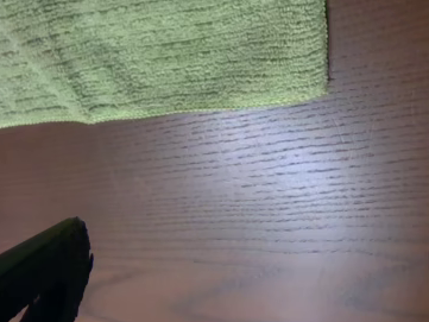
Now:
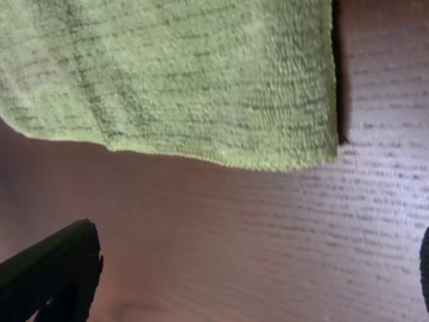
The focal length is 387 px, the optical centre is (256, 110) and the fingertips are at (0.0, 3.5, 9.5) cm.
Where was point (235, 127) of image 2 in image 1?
[252, 77]
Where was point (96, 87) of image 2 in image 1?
[75, 63]
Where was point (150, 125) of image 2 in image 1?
[141, 91]
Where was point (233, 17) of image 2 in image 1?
out of view
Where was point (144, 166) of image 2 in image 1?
[118, 137]
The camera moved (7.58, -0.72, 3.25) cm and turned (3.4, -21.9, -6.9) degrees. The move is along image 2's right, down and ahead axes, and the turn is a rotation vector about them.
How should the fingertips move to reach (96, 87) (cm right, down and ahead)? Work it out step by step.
Same point in image 1: (75, 63)
Lens distortion: small
Corrected for the turn = (75, 63) rotated by (-3.4, 21.9, 6.9) degrees = (240, 79)
Shift in x = 240 - 96 = 144 px
Pixels from centre = 240 - 256 = -16 px
Depth = (focal length * move right - pixels from centre * move ahead) / shift = (387 * 7.58 - (-16) * 3.25) / 144 = (2933.46 - (-52)) / 144 = 2985.46 / 144 = 20.7 cm
Right of the camera = (x - centre x) * depth / focal length = (96 - 256) * 20.7 / 387 = -8.6 cm
Down from the camera = (y - centre y) * depth / focal length = (87 - 110) * 20.7 / 387 = -1.2 cm
From the fingertips = (right, down, depth) - fingertips = (-8.6, -1.2, 20.7) - (0.0, 3.5, 9.5) = (-8.6, -4.7, 11.2) cm
Between the fingers? no
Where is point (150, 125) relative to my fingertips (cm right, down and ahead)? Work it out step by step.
Same point in image 1: (141, 91)
Lens distortion: small
Corrected for the turn = (141, 91) rotated by (-3.4, 21.9, 6.9) degrees = (294, 110)
Shift in x = 294 - 150 = 144 px
Pixels from centre = 294 - 256 = 38 px
Depth = (focal length * move right - pixels from centre * move ahead) / shift = (387 * 7.58 - 38 * 3.25) / 144 = (2933.46 - 123.5) / 144 = 2809.96 / 144 = 19.5 cm
Right of the camera = (x - centre x) * depth / focal length = (150 - 256) * 19.5 / 387 = -5.3 cm
Down from the camera = (y - centre y) * depth / focal length = (125 - 110) * 19.5 / 387 = 0.8 cm
From the fingertips = (right, down, depth) - fingertips = (-5.3, 0.8, 19.5) - (0.0, 3.5, 9.5) = (-5.3, -2.7, 10.0) cm
Between the fingers? no
